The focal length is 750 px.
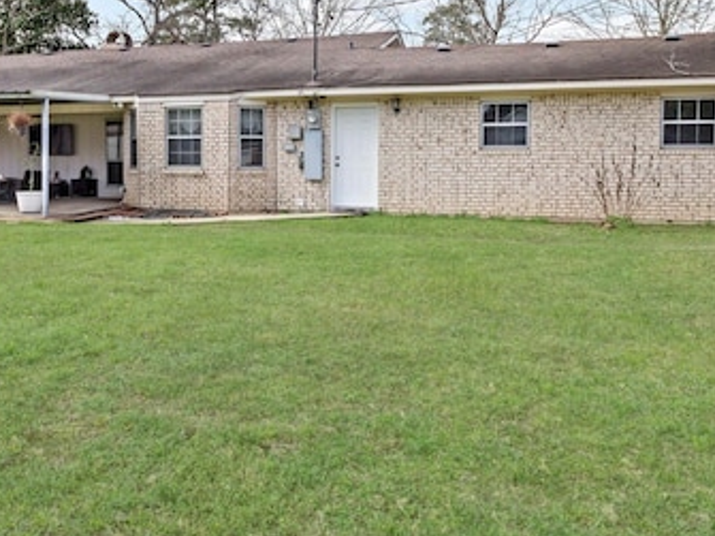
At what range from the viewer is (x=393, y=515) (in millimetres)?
3116

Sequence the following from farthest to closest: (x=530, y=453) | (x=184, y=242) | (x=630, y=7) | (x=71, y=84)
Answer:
(x=630, y=7), (x=71, y=84), (x=184, y=242), (x=530, y=453)

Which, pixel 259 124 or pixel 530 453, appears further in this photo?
pixel 259 124

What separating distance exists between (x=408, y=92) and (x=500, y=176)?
2.26 metres

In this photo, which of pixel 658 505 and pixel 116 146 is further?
pixel 116 146

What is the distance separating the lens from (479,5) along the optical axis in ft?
92.1

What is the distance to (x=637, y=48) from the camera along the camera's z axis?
47.4 ft

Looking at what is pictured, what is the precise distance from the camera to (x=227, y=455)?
3.59 metres

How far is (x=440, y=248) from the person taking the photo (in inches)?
381

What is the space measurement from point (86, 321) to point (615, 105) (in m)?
10.3

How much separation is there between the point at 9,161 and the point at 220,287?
14.0 meters

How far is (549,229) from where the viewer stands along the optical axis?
12127 millimetres

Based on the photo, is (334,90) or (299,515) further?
(334,90)

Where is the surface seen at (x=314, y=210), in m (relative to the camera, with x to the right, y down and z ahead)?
(-0.85, -1.15, 14.62)

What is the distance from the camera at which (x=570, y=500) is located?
3.28 meters

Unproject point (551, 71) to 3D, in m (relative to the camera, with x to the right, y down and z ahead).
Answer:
(3.46, -3.53, 13.36)

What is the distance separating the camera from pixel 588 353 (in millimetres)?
5274

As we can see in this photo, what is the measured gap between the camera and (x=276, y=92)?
14064 mm

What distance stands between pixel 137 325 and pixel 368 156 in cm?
932

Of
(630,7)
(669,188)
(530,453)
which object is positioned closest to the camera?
(530,453)

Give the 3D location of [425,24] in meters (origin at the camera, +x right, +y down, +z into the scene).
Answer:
(2.81, -10.05, 30.34)

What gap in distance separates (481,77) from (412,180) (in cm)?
226

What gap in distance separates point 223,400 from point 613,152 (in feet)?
34.9
